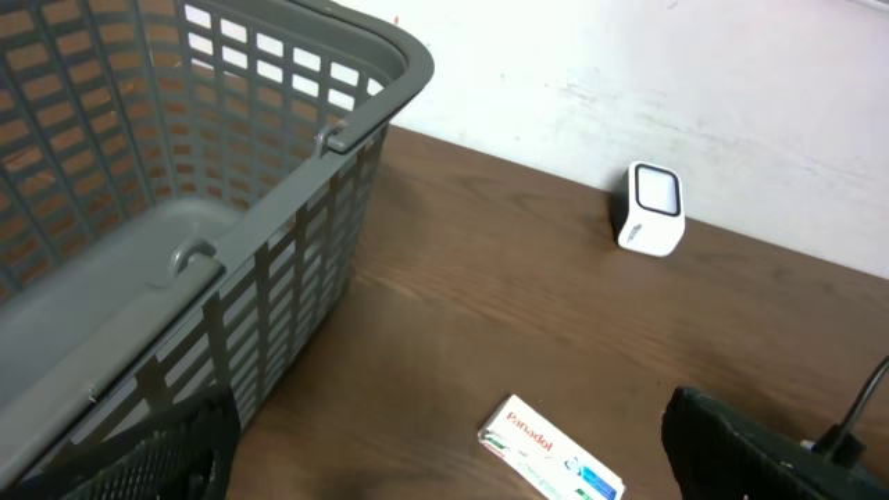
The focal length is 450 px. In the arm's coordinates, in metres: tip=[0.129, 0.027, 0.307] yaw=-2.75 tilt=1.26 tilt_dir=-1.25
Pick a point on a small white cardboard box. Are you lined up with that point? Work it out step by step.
Small white cardboard box: at (570, 477)
Where the gripper would land if lowered straight down: below the picture
Error right in the picture ≈ 0.180 m
Error up in the picture ≈ 0.096 m
Picture right, in the arm's axes = (cos(yaw), sin(yaw)) = (cos(-2.75), sin(-2.75)) = (-0.924, -0.382)
Picture up, in the arm's axes = (-sin(yaw), cos(yaw)) = (0.382, -0.924)
Move = error right × picture right + error up × picture up = 0.180 × (-0.924, -0.382) + 0.096 × (0.382, -0.924) = (-0.130, -0.157) m
New position = tip + move = (0.129, 0.027) + (-0.130, -0.157) = (-0.001, -0.130) m
Distance to move = √((-0.130)² + (-0.157)²) = 0.204 m
Lined up (within 0.02 m)? 0.204 ≥ 0.02, so no
